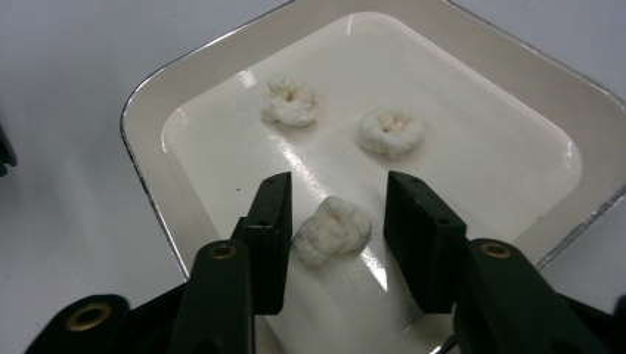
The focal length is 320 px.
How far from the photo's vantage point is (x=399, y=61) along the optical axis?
0.152 m

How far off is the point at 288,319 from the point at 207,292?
0.175ft

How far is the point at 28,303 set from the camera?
0.115 m

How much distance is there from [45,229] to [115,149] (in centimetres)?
4.3

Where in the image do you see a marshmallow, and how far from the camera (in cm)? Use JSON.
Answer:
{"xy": [334, 227], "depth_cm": 10.6}

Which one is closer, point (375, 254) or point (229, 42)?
point (375, 254)

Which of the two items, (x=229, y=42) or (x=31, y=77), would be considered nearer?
(x=229, y=42)

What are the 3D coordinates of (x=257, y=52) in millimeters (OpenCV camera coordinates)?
(-28, -63, 161)

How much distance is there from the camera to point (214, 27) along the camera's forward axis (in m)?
0.187

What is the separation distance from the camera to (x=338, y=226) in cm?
10.6

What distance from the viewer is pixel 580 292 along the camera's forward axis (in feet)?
0.318

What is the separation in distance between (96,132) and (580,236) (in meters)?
0.205

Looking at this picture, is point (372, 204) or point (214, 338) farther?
point (372, 204)

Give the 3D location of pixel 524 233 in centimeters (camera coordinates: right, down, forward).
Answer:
(6.9, 1.9, 10.3)

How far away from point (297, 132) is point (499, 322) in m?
0.103

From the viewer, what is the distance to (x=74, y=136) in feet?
0.511

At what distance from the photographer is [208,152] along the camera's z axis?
138 millimetres

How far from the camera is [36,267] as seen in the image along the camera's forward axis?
0.122m
